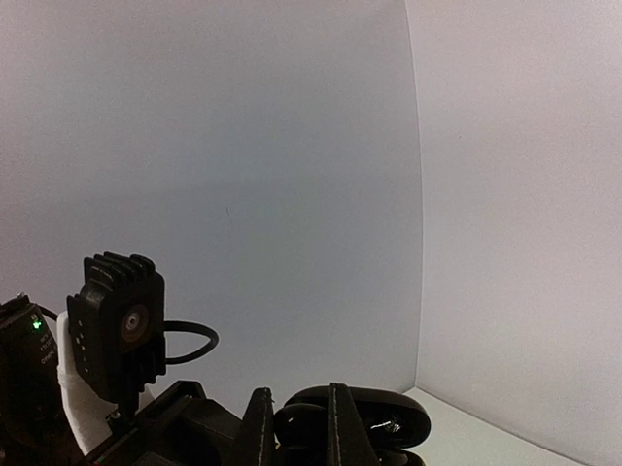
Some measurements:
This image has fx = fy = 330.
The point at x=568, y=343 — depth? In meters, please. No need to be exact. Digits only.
0.41
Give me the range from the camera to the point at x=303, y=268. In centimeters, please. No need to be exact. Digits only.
52
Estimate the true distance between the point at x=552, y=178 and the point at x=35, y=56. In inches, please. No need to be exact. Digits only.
30
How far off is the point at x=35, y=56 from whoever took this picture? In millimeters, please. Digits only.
287
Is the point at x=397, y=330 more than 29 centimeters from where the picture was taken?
yes
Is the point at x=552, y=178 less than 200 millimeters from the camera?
no
